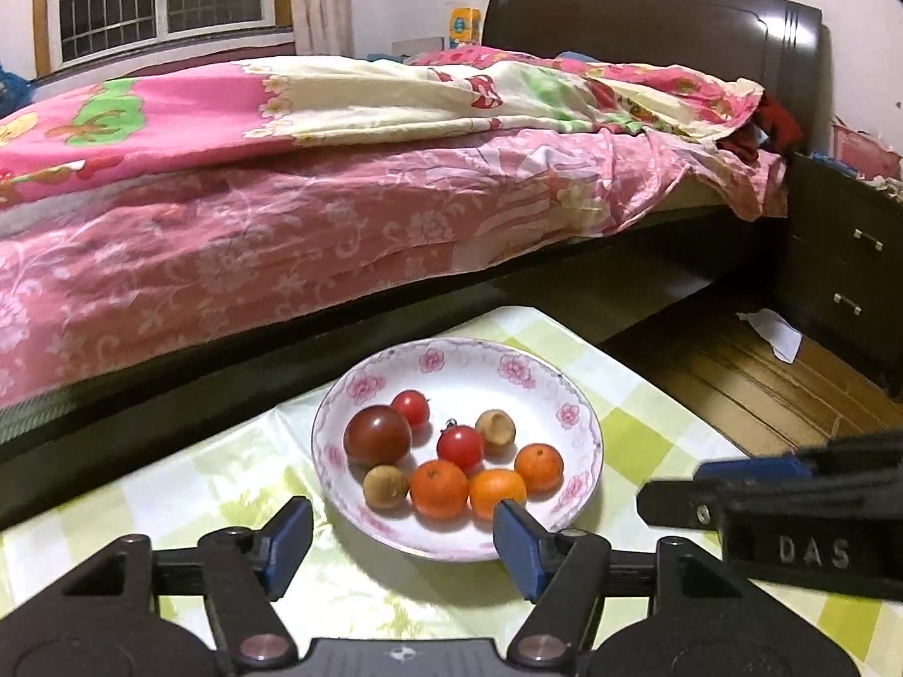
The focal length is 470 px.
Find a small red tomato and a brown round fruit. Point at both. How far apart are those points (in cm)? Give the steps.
Small red tomato: at (410, 402), depth ≈ 31.4 cm
Brown round fruit: at (378, 434), depth ≈ 28.1 cm
Difference across the image ≈ 2.7 cm
Depth difference = 31.4 − 28.1 = 3.3 cm
Total distance = √(difference across the image² + depth difference²) = √(2.7² + 3.3²) = 4.3 cm
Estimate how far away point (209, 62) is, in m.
2.000
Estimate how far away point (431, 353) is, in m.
0.357
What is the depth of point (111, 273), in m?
0.253
